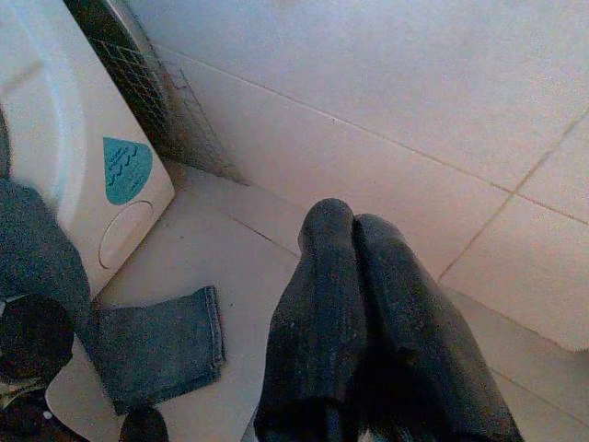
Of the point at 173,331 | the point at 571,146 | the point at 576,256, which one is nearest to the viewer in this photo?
the point at 571,146

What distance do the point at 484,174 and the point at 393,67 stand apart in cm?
15.7

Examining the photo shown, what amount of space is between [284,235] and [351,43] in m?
0.41

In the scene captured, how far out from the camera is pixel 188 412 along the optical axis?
566 mm

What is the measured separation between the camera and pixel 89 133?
46.4 cm

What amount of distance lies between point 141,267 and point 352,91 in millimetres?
498

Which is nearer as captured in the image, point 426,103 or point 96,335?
point 426,103

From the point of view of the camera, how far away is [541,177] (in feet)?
1.23

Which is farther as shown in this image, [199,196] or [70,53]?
[199,196]

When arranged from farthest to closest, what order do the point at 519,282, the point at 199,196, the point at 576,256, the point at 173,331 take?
1. the point at 199,196
2. the point at 173,331
3. the point at 519,282
4. the point at 576,256

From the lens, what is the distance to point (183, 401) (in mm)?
573

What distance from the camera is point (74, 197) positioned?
19.08 inches

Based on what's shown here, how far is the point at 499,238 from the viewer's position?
1.577 feet

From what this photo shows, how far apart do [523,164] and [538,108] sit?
0.07 m

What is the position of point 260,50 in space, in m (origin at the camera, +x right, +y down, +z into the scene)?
(-0.039, -0.191, 0.432)

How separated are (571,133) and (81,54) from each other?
0.50 meters

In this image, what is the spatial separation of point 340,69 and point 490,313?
489 millimetres

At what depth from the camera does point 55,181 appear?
1.503 ft

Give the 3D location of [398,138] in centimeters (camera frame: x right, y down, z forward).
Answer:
(12.0, -8.9, 43.1)

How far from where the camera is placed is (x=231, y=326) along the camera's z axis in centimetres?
63.1

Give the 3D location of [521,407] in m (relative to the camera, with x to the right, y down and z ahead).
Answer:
(0.340, 0.287, 0.560)

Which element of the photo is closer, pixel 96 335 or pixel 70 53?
pixel 70 53

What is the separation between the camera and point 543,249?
455mm
